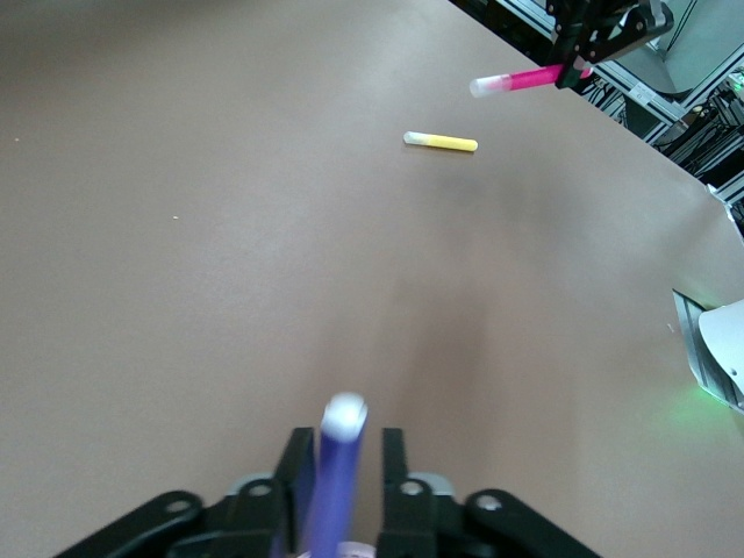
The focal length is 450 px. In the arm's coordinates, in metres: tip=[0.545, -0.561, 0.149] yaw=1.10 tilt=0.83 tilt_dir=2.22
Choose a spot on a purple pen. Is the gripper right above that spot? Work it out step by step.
Purple pen: pixel (340, 477)
Spot straight below the gripper: (330, 466)
Offset right in the picture ≈ 0.004 m
Offset up in the picture ≈ -0.004 m
Picture right, in the arm's axes = (cos(yaw), sin(yaw)) = (cos(1.10), sin(1.10)) = (0.454, 0.891)
Picture up, in the arm's axes = (-sin(yaw), cos(yaw)) = (-0.891, 0.454)
Move = offset right · picture right + offset up · picture up = 0.004 · (0.454, 0.891) + (-0.004) · (-0.891, 0.454) = (0.005, 0.002) m
Goal = tip + move = (0.545, -0.561) + (0.005, 0.002) = (0.550, -0.559) m
Length of the move = √(0.005² + 0.002²) = 0.005 m
Lined up (within 0.02 m)? 0.005 < 0.02, so yes
